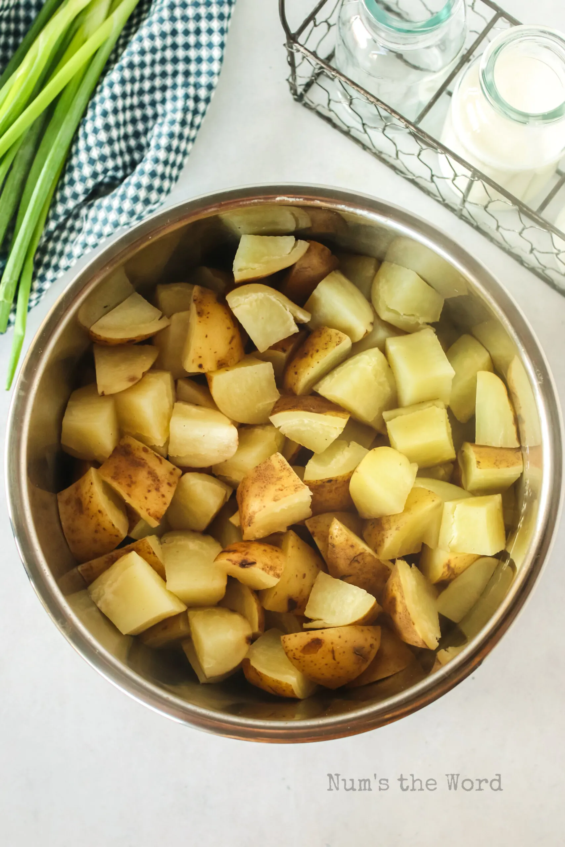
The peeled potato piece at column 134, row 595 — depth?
Approximately 42 centimetres.
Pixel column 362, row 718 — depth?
Approximately 39 centimetres.
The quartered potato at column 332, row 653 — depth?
Approximately 42 centimetres.
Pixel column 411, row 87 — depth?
Approximately 47 centimetres.
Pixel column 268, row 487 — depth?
Approximately 43 centimetres.
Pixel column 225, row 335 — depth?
Approximately 45 centimetres.
